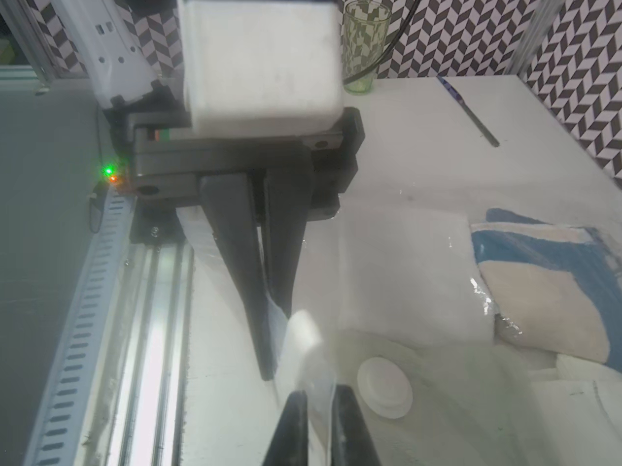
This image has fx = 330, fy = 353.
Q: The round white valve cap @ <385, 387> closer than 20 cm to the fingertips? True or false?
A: False
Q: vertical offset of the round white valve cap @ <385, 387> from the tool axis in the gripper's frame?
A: 21.6 cm down
